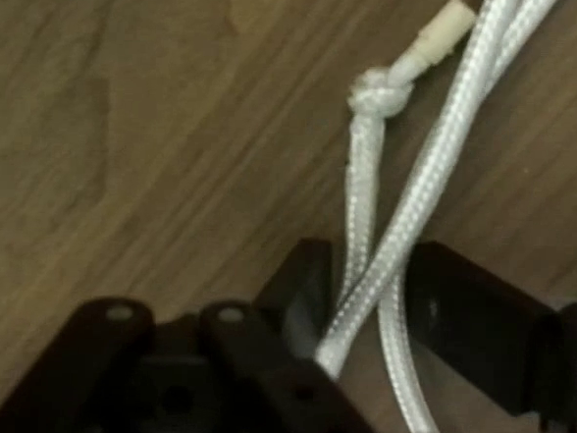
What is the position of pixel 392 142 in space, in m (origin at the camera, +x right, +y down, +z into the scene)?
(0.023, -0.016, 0.160)

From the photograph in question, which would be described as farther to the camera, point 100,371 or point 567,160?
point 567,160

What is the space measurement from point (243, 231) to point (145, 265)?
0.95 inches

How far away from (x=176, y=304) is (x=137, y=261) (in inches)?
0.55

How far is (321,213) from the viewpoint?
16.4 centimetres

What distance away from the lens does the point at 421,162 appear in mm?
159

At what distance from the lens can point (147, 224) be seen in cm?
16.2

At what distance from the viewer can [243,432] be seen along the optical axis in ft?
0.322

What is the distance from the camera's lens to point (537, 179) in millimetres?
165

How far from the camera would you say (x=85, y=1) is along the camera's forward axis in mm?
144

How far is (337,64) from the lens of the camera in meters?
0.153

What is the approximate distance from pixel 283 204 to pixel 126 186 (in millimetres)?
35

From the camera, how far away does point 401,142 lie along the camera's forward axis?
160 millimetres

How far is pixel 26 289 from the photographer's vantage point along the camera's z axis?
16.5 centimetres

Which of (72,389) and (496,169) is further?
(496,169)

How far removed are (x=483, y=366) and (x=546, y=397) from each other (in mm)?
14

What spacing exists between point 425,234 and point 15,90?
0.096 metres

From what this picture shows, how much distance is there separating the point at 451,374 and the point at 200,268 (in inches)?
2.62

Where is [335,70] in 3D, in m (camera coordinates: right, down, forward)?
(0.010, -0.031, 0.153)

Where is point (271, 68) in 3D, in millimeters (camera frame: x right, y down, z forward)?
(-4, -32, 152)

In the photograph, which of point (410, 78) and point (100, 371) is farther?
point (410, 78)
